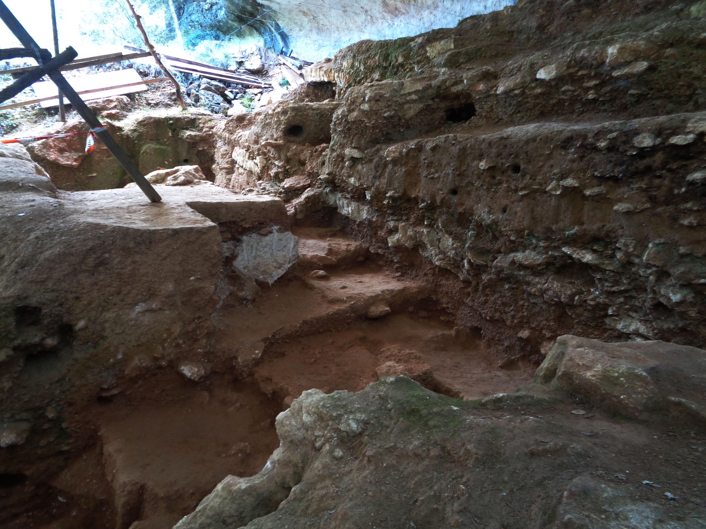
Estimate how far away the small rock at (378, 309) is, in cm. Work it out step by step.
Endpoints: (366, 317), (389, 307)
Real span: about 21.3 cm
Apparent span = sqrt((389 - 366)^2 + (317 - 307)^2) = 25 px
Focal length: about 410 px
Depth = focal length * real span / apparent span = 410 * 21.3 / 25 = 349.3 cm
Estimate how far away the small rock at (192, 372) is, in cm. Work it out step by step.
Endpoints: (178, 370), (205, 370)
Real span: about 18.1 cm
Apparent span = 205 - 178 = 27 px
Depth = focal length * real span / apparent span = 410 * 18.1 / 27 = 274.9 cm
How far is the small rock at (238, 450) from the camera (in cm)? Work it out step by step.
Endpoints: (229, 450), (250, 451)
Real span: about 12.5 cm
Apparent span = sqrt((250 - 229)^2 + (451 - 450)^2) = 21 px
Depth = focal length * real span / apparent span = 410 * 12.5 / 21 = 244.0 cm
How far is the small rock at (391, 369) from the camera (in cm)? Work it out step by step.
Endpoints: (375, 370), (406, 369)
Real span: about 21.0 cm
Apparent span = sqrt((406 - 375)^2 + (370 - 369)^2) = 31 px
Depth = focal length * real span / apparent span = 410 * 21.0 / 31 = 277.7 cm
